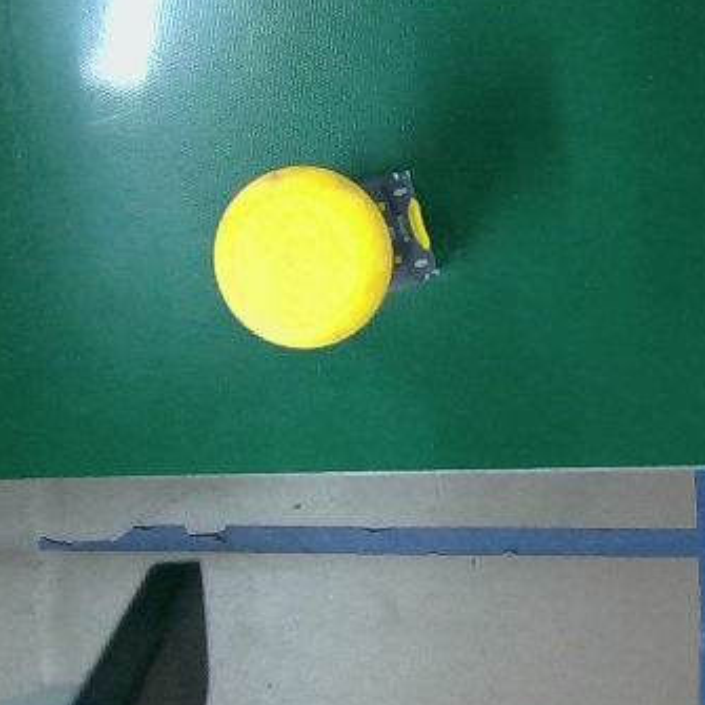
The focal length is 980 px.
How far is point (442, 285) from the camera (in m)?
0.276
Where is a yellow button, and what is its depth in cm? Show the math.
Location: (301, 236)
Endpoints: (304, 167), (304, 348)
Span in the image = 348 - 167 = 181 px
True span ≈ 4.0 cm
Depth = focal length · true span / span in the image = 980 · 4.0 / 181 = 21.7 cm
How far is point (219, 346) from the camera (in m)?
0.287
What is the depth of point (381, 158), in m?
0.277
